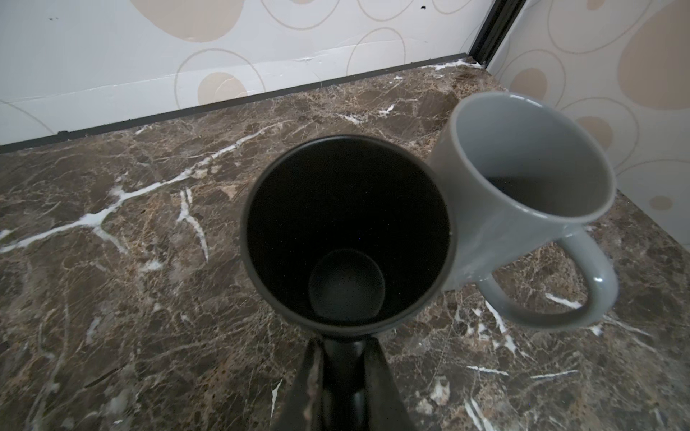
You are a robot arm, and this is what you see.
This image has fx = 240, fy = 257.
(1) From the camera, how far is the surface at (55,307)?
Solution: Roughly 16.3 centimeters.
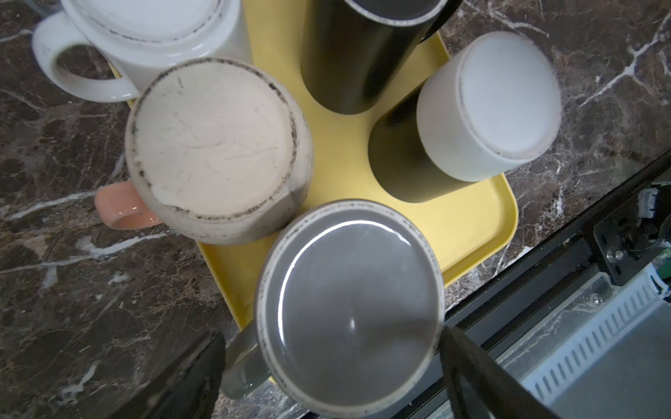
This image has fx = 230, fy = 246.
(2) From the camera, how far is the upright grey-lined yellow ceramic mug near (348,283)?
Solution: Roughly 8.9 centimeters.
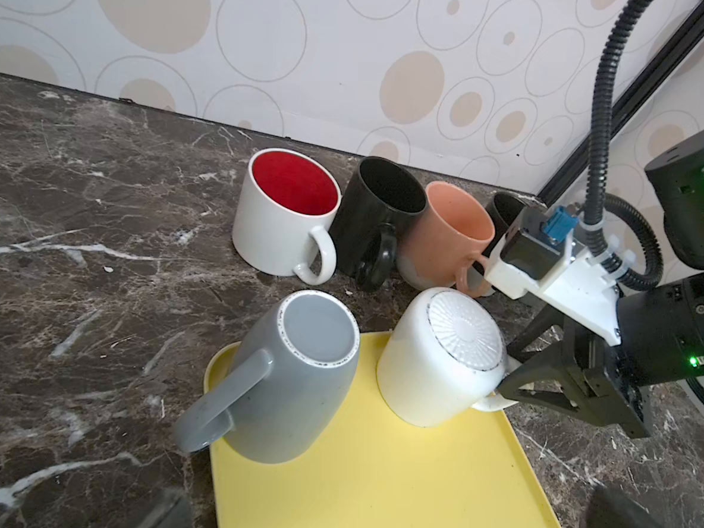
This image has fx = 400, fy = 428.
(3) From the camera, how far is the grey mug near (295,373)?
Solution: Roughly 22.3 centimeters.
